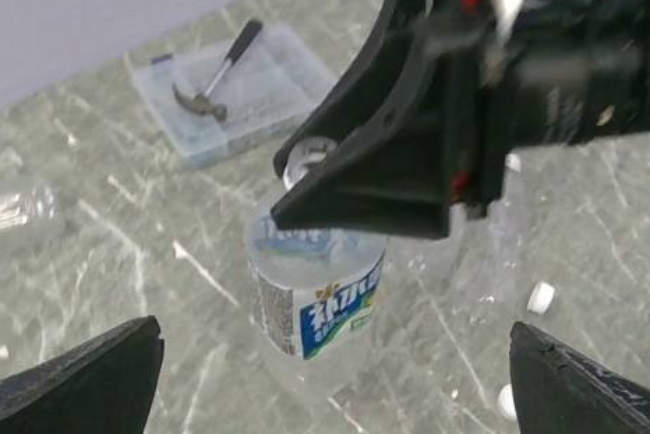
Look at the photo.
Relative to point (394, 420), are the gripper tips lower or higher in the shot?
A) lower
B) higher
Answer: B
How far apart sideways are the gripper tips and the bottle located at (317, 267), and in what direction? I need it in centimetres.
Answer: 1.6 cm to the left
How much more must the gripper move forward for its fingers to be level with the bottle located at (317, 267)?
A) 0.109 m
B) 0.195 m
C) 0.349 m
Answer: A
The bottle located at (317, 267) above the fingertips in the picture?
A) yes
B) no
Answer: A
